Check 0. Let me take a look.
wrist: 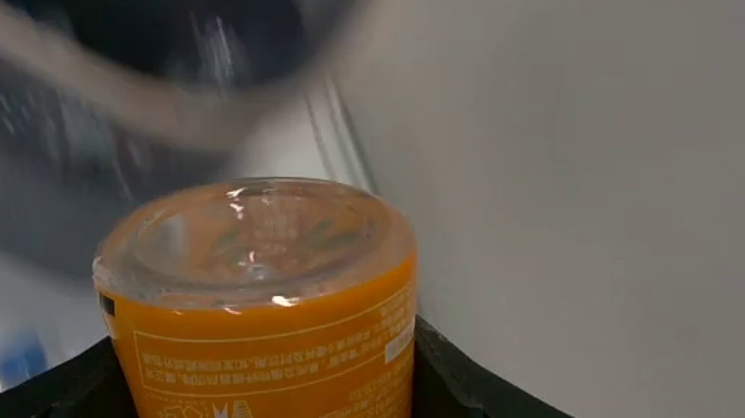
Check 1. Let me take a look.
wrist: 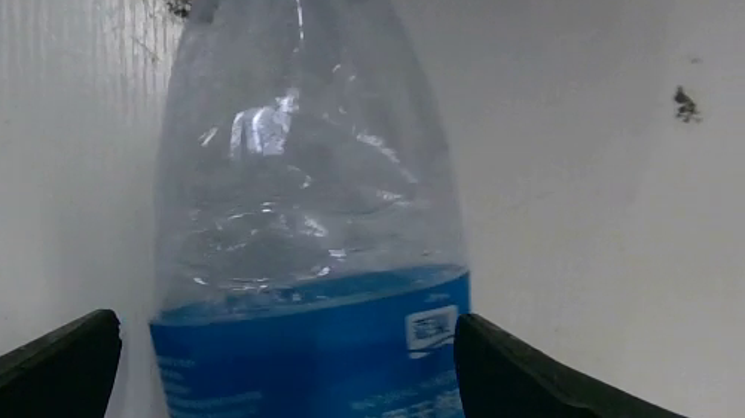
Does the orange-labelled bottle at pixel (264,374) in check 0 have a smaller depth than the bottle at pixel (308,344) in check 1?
Yes.
